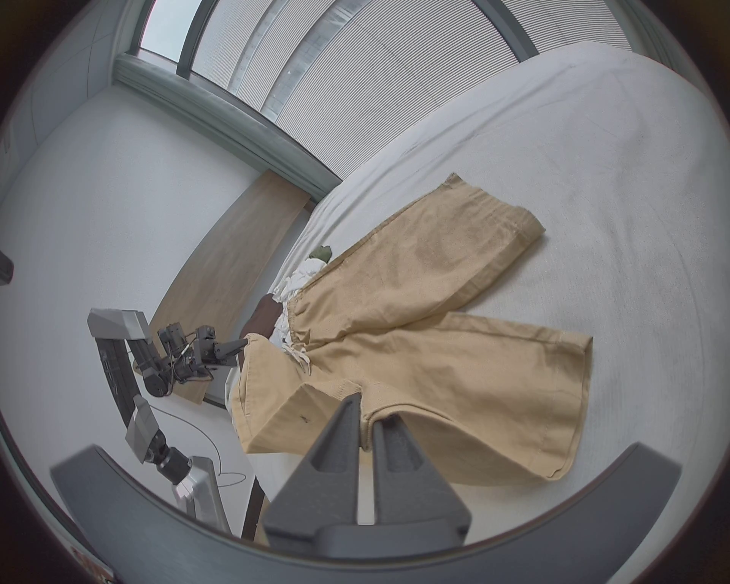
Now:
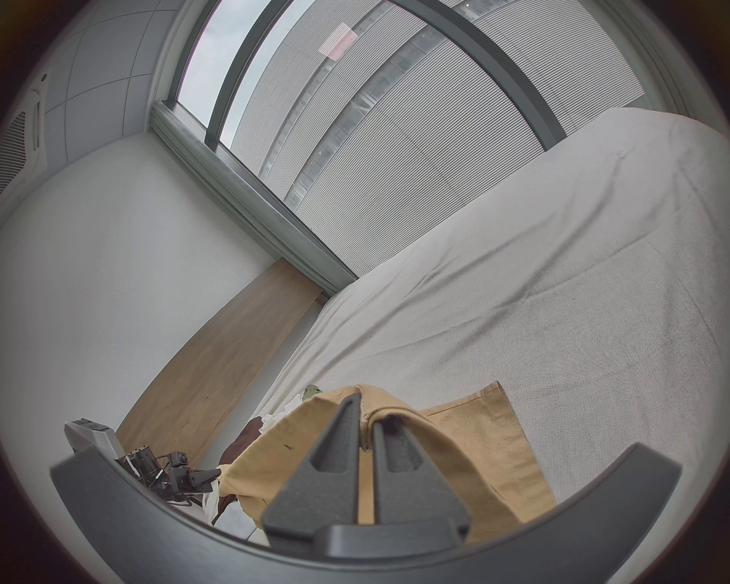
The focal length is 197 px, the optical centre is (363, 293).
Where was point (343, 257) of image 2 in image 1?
[328, 162]
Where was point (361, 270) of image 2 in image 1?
[345, 173]
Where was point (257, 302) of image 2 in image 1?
[250, 210]
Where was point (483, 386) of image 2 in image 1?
[444, 179]
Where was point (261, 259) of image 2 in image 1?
[248, 173]
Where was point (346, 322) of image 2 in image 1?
[338, 205]
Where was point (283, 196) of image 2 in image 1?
[259, 108]
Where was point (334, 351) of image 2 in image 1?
[331, 224]
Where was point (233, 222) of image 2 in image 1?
[215, 144]
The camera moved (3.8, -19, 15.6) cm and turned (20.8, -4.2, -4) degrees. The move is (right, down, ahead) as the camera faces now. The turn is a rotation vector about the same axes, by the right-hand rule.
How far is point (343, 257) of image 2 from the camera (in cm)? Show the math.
Same point in image 1: (328, 162)
Lens distortion: too large to triangulate
Depth by eye: about 131.2 cm
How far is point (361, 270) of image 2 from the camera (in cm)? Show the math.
Same point in image 1: (345, 173)
Lens distortion: too large to triangulate
Depth by eye: about 131.1 cm
